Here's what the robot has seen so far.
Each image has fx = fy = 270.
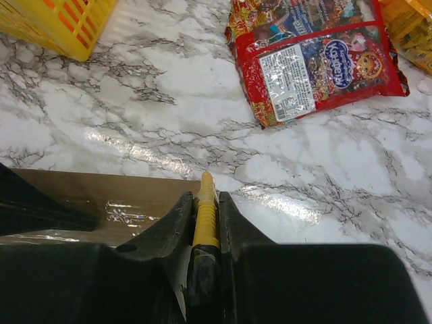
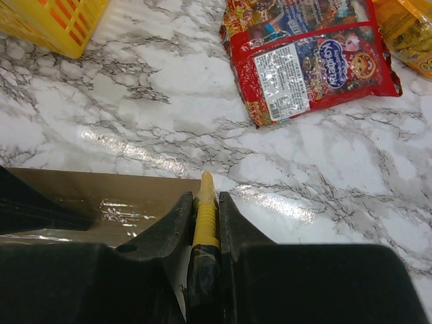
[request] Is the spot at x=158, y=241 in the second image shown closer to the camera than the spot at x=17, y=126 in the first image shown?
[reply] yes
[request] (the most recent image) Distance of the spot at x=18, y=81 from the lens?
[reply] 41.2 cm
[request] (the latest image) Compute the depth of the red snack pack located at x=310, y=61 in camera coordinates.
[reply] 38.2 cm
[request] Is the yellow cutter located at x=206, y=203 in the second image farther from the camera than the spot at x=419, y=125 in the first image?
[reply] no
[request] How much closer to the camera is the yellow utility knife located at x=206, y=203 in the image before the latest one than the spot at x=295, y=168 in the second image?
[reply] 28.0 cm
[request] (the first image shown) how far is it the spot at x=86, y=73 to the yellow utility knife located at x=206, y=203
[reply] 39.6 cm
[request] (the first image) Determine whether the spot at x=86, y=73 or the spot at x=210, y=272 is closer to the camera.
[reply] the spot at x=210, y=272
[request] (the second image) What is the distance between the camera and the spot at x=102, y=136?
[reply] 40.5 cm
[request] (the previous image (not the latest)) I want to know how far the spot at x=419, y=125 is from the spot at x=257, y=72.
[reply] 27.4 cm
